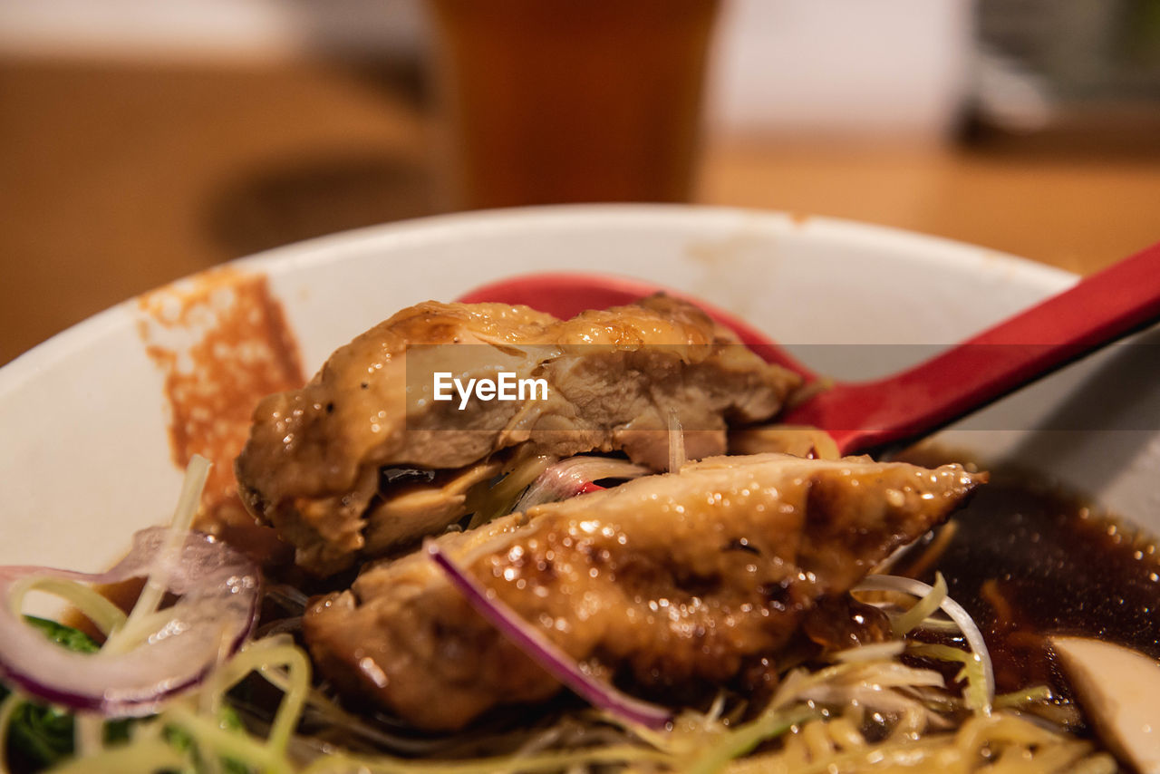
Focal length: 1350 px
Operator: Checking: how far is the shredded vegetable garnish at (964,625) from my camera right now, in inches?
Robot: 7.2in.
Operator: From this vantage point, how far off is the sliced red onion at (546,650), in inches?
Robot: 5.9in.
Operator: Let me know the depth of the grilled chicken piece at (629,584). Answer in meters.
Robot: 0.159m.
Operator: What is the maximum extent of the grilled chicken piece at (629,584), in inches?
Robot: 3.2in.
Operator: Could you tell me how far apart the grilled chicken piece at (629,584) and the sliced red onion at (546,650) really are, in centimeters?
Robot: 1.5cm.
